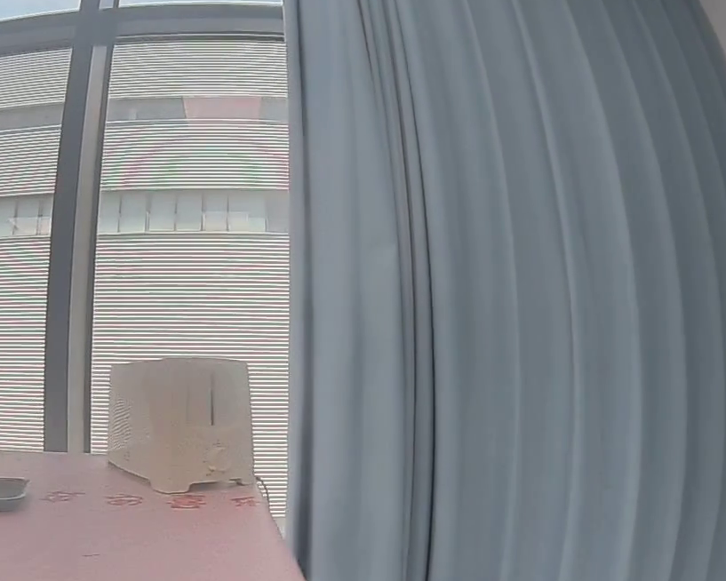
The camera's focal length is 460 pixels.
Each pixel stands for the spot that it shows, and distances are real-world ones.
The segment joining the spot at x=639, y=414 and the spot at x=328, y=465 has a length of 87.2 cm.
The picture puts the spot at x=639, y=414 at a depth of 119.8 cm.
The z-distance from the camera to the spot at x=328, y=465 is 90.9 cm.
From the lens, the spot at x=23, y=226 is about 104.7 cm away.
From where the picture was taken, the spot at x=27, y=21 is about 112.9 cm away.
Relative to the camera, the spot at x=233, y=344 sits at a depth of 111.8 cm.
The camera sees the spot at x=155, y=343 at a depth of 106.6 cm.
